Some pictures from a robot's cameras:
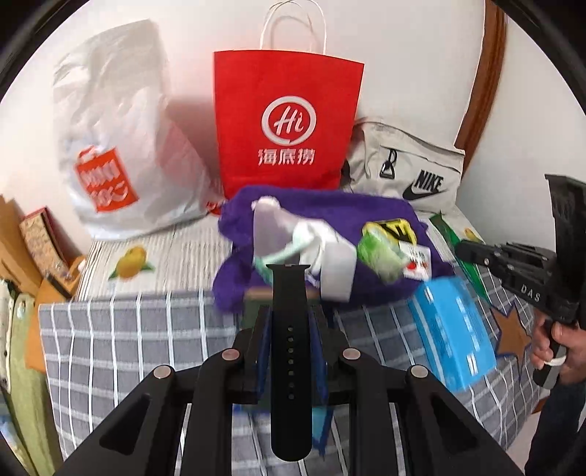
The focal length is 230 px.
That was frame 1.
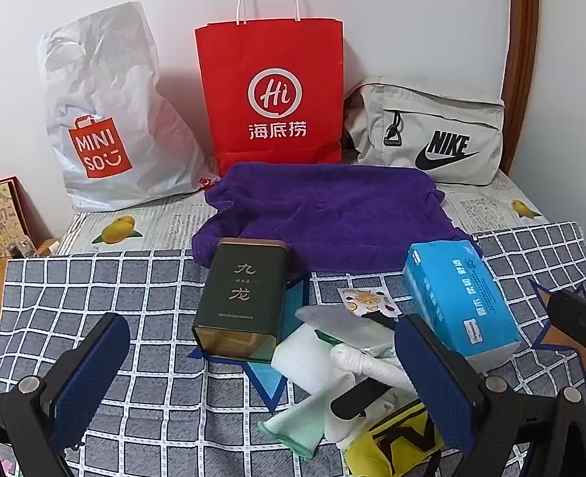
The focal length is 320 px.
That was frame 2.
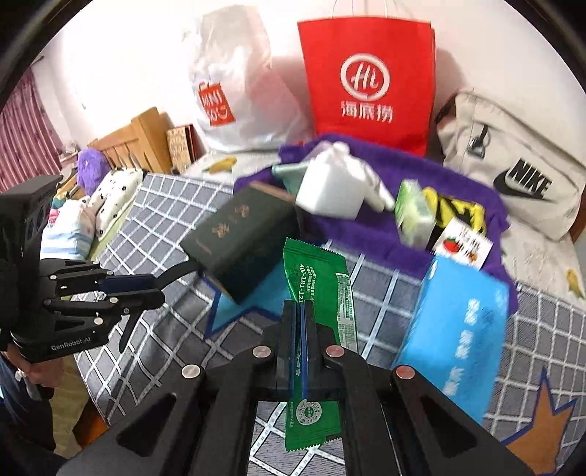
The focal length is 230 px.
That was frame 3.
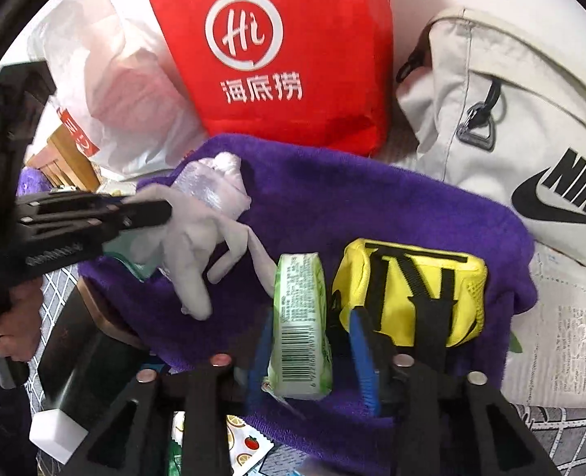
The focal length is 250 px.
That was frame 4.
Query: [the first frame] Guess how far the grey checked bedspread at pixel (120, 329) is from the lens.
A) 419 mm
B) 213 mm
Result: B)
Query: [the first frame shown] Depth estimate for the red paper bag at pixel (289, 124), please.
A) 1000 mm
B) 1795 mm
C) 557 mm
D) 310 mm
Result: D)
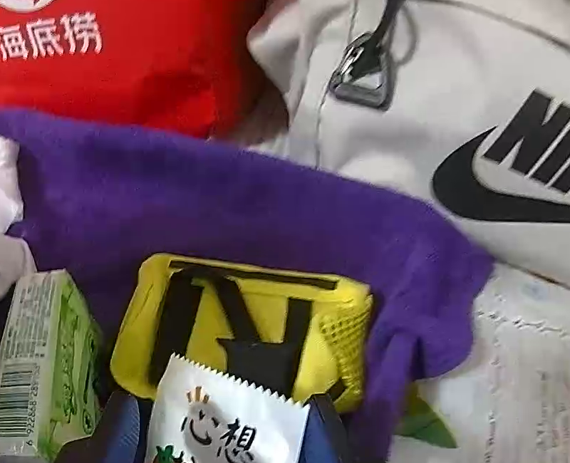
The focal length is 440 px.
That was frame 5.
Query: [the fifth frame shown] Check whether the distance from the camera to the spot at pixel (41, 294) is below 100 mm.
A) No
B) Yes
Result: A)
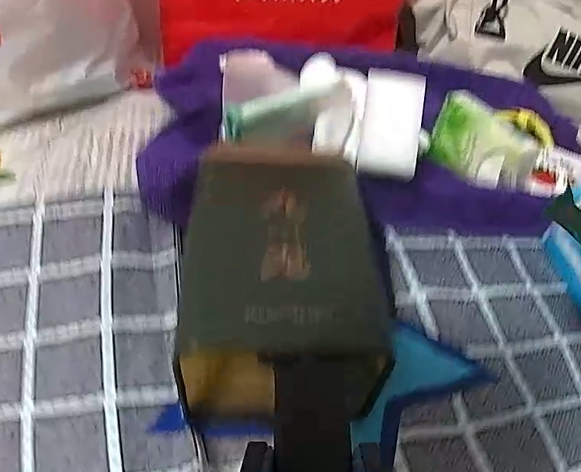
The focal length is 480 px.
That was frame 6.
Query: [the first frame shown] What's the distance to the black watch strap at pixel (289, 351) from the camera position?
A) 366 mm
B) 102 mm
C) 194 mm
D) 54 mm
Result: B)
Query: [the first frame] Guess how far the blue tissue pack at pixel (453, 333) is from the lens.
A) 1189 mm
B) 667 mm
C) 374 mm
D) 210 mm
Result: D)
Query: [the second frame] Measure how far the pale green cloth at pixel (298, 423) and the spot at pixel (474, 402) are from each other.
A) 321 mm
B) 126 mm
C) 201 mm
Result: C)
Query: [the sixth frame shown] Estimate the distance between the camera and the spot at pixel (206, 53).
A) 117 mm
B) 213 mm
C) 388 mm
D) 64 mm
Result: C)
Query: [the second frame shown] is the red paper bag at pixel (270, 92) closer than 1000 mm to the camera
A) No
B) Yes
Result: B)
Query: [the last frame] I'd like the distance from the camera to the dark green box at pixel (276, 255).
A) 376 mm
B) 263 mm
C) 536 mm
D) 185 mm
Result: D)
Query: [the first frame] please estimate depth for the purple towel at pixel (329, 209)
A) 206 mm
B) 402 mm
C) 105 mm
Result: B)
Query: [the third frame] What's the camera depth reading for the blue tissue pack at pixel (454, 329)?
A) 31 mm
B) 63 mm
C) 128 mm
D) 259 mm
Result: C)
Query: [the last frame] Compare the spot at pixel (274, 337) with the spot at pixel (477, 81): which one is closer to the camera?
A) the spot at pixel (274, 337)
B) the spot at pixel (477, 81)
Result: A)
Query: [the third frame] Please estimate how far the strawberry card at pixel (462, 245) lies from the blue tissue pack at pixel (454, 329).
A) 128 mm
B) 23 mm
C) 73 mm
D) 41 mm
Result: A)
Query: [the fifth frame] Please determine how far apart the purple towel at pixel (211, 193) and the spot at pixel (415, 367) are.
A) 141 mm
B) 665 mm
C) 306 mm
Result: A)
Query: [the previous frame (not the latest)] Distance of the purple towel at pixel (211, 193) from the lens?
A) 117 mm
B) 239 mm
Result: B)
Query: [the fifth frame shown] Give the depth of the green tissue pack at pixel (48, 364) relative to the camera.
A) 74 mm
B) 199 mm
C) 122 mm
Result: C)
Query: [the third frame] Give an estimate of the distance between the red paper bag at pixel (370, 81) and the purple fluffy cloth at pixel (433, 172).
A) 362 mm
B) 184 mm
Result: B)
